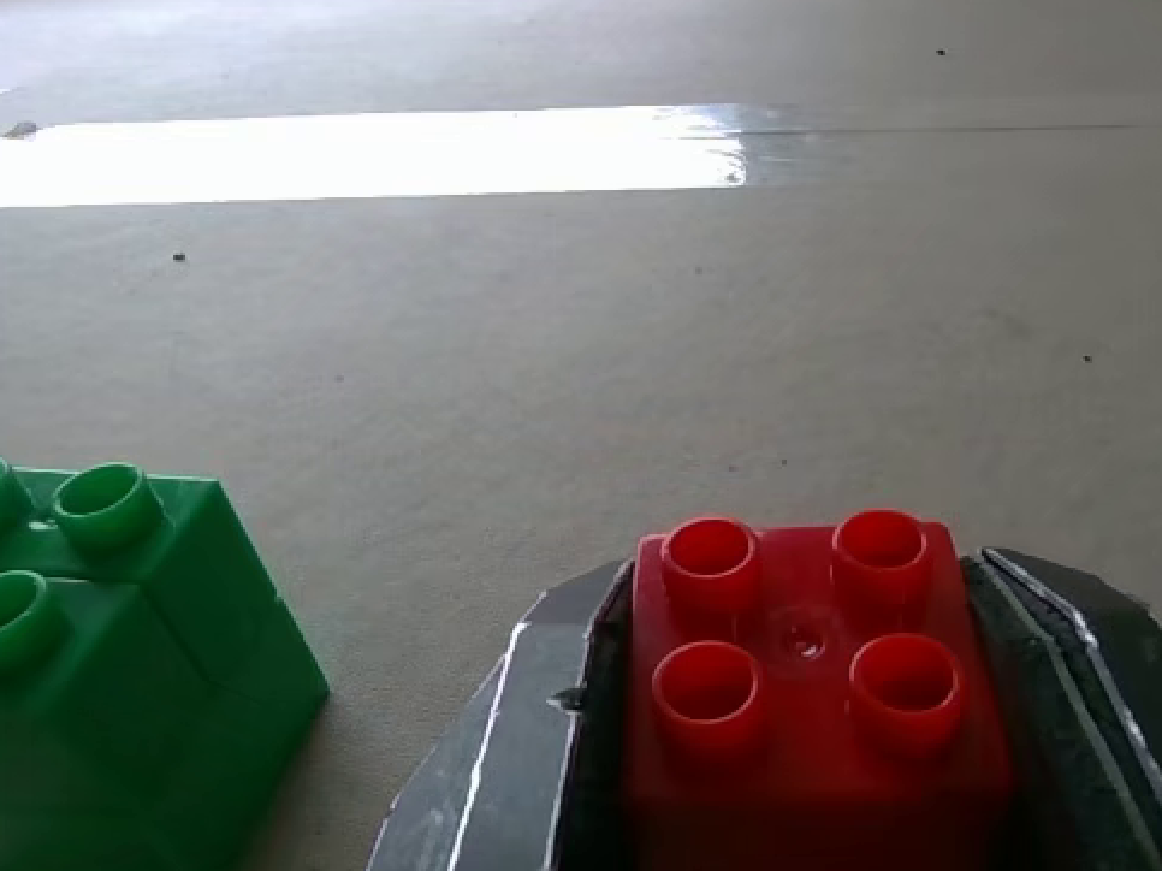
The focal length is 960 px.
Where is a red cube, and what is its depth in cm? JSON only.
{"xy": [821, 778], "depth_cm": 7.1}
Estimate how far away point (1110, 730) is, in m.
0.064
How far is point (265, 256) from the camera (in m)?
0.212
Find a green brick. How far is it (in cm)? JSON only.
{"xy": [111, 523], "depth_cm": 9.1}
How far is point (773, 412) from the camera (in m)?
0.158
